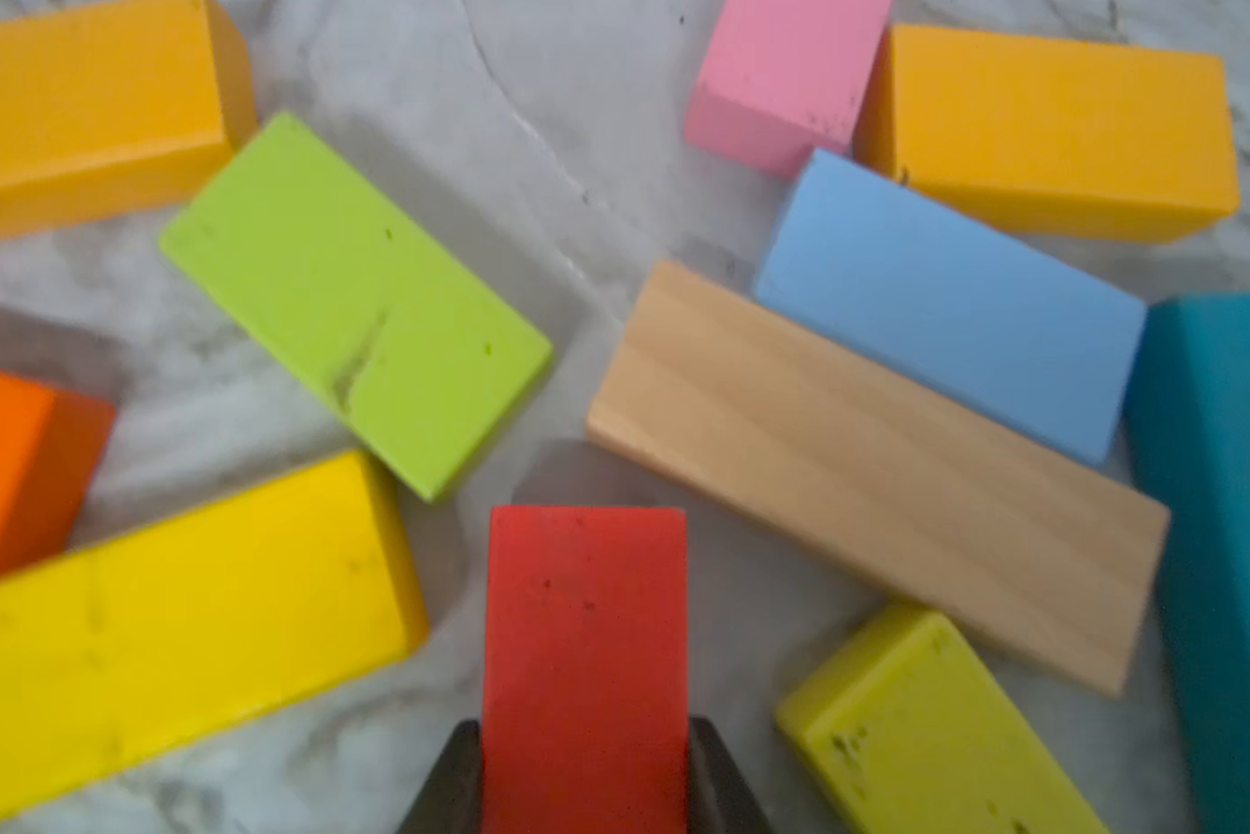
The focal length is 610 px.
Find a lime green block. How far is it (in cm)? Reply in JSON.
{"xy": [356, 305], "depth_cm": 9.5}
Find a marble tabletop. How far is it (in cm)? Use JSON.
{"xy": [554, 107], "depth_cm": 11.7}
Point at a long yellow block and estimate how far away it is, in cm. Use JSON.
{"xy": [78, 664], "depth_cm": 8.5}
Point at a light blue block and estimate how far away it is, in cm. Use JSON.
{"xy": [949, 300], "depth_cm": 9.8}
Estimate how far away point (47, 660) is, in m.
0.085
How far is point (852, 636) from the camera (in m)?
0.102
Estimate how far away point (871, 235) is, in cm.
9.9
